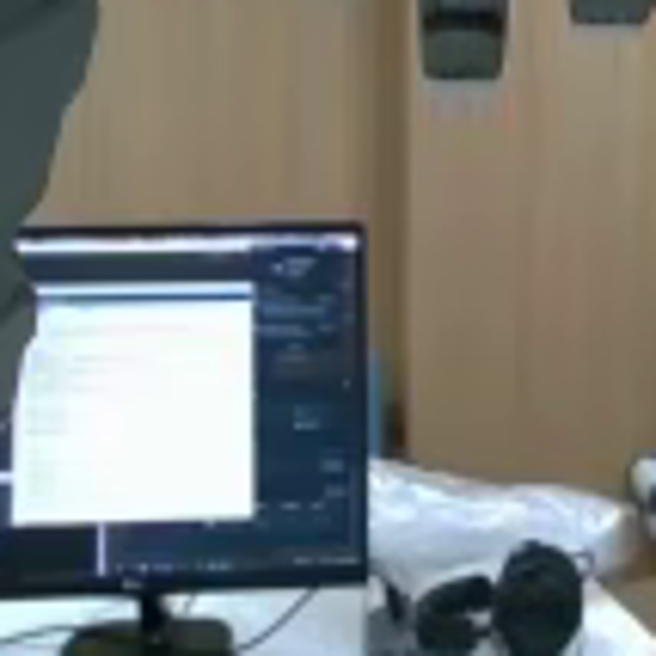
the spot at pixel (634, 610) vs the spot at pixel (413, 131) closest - The spot at pixel (634, 610)
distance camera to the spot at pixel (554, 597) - 1.00 meters
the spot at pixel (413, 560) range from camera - 1.09 meters
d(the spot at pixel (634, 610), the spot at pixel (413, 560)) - 1.20 meters
